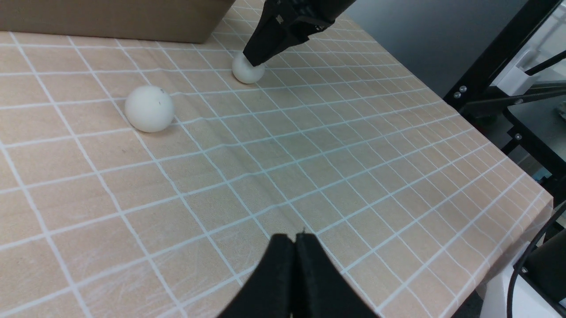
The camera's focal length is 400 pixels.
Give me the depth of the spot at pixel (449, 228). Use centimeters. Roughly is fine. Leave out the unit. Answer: 46
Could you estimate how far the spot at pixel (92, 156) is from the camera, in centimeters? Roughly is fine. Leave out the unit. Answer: 30
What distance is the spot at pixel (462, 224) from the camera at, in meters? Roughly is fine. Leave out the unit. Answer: 0.48
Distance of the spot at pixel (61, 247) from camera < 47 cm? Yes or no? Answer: yes
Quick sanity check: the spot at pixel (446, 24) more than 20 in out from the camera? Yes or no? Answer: yes
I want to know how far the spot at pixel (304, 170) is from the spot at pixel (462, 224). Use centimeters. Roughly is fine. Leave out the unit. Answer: 22
